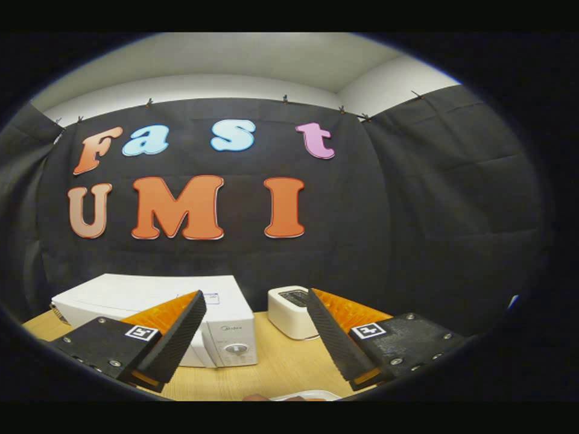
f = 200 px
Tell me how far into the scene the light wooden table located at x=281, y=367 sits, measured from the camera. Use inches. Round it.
13 in
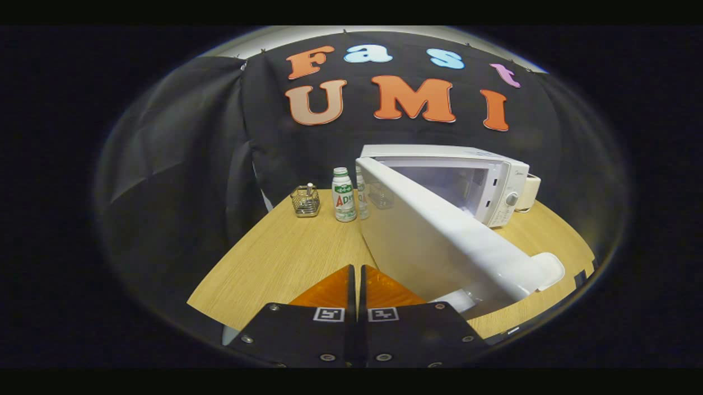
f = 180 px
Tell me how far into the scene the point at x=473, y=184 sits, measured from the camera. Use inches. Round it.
17 in
